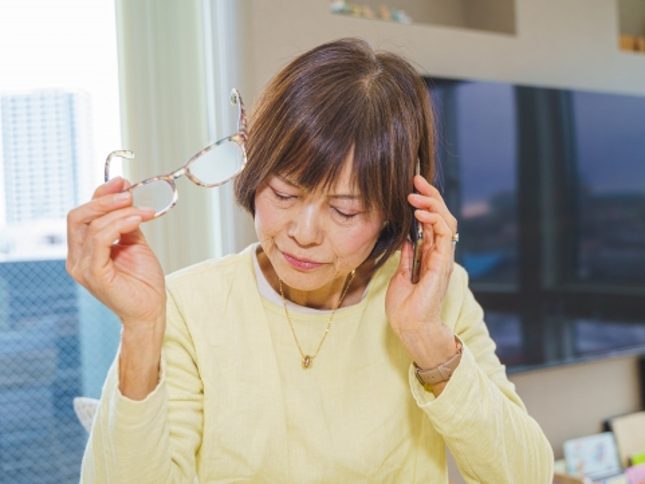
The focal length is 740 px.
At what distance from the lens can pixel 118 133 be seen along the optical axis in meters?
2.18

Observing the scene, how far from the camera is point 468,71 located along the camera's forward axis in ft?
9.03

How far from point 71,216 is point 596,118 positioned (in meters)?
2.57

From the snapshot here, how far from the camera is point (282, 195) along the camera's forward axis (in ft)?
3.37

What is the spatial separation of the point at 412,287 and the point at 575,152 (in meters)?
2.03

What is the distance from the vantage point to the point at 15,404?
2.07 metres

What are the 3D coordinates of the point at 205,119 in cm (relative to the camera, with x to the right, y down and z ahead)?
(-35, -37, 224)

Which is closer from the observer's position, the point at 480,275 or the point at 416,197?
the point at 416,197

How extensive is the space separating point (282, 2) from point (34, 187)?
93cm

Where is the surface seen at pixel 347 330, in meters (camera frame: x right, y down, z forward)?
(0.04, 0.14, 1.21)

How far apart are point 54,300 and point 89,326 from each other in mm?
128

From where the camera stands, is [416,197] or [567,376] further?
[567,376]

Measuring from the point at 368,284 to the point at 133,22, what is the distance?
4.18 feet

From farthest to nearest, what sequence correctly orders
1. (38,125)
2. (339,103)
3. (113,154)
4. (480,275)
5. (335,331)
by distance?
(480,275), (38,125), (335,331), (339,103), (113,154)

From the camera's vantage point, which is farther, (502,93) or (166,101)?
(502,93)

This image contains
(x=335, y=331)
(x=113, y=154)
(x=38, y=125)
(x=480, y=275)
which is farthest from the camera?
(x=480, y=275)

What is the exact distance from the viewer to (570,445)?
282 centimetres

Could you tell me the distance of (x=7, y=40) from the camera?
2052mm

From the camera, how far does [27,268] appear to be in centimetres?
209

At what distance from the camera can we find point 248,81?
2.21 meters

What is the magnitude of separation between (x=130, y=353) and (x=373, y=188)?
0.39m

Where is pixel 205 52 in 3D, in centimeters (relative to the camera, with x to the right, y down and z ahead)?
(-35, -57, 225)

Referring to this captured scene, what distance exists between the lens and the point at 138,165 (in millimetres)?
2115
